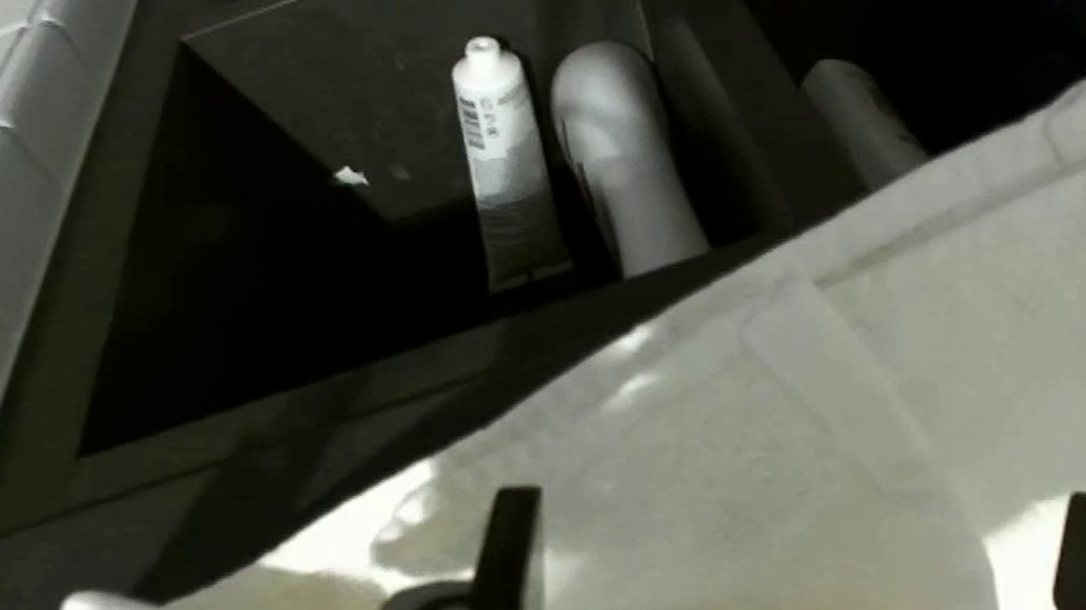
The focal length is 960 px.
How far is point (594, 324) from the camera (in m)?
0.223
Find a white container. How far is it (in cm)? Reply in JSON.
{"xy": [488, 76], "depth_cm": 41.0}
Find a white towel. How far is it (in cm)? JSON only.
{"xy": [1019, 339], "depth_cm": 17.6}
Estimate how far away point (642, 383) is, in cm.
17.5
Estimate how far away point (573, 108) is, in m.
0.411
